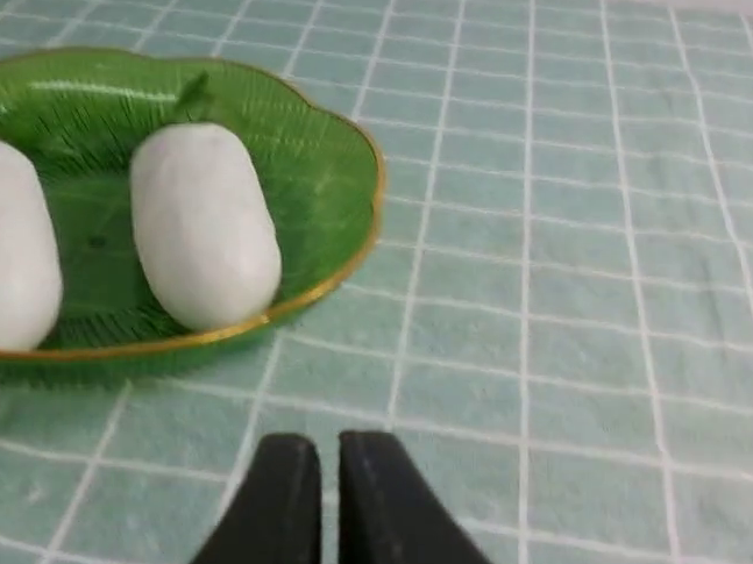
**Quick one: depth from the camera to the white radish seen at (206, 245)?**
15.8 inches

